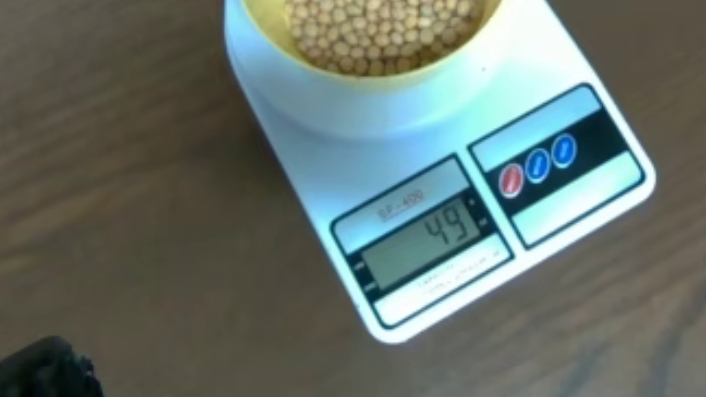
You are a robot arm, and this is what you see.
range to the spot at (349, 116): 0.310 meters
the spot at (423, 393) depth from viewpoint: 0.327 meters
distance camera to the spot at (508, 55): 0.333 meters
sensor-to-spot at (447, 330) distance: 0.332 meters
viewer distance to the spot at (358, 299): 0.324 meters
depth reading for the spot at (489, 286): 0.321 meters
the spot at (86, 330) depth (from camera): 0.355 meters
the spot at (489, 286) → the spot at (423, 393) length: 0.056 meters
